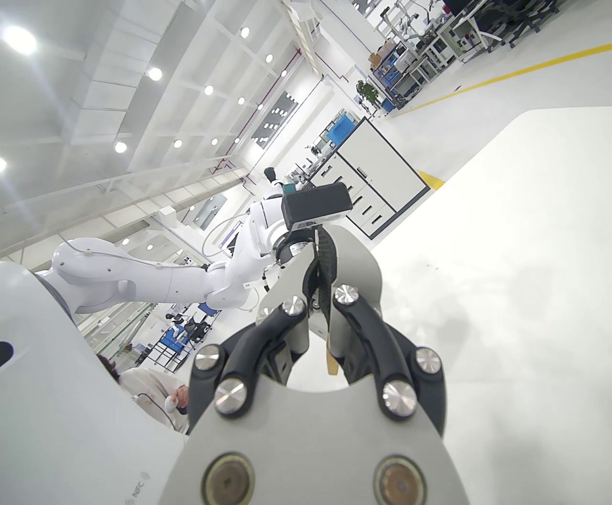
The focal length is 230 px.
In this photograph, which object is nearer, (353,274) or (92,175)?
(353,274)

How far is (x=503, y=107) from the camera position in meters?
2.021

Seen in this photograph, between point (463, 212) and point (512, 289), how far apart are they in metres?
0.206

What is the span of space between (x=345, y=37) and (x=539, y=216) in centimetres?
607.1

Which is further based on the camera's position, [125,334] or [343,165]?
[125,334]

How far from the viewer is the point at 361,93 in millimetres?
5511

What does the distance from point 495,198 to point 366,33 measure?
19.687 feet

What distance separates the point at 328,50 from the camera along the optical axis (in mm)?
5518

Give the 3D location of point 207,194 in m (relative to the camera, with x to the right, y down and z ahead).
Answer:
(-2.606, -1.168, 5.888)

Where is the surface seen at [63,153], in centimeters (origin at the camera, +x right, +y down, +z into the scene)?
(-321.6, -113.0, 273.7)

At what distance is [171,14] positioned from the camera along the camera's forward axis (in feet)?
8.407

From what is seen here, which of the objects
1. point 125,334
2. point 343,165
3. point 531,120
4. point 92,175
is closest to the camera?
point 531,120

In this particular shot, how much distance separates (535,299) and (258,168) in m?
6.453

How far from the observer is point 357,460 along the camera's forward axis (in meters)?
0.045

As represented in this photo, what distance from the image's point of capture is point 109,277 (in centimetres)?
41.4

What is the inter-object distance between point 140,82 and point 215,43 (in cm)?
139.9

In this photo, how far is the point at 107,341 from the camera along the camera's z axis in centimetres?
442.7

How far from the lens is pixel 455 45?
12.341 ft

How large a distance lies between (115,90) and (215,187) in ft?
10.679

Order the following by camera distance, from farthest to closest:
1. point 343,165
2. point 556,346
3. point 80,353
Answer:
1. point 343,165
2. point 80,353
3. point 556,346

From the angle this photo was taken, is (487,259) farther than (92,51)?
No

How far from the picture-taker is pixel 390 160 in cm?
204.5

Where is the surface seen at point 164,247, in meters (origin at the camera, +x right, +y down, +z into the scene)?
(-3.451, 0.186, 5.403)
